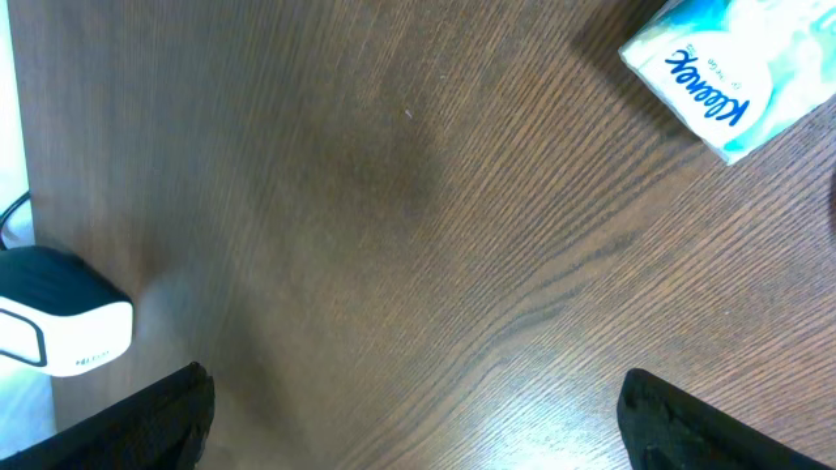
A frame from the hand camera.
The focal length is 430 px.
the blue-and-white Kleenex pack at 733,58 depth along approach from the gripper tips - 0.060 meters
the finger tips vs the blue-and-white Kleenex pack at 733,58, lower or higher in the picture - Lower
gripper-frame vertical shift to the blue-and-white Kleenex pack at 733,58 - 0.067 meters up
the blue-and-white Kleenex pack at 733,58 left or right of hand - Right
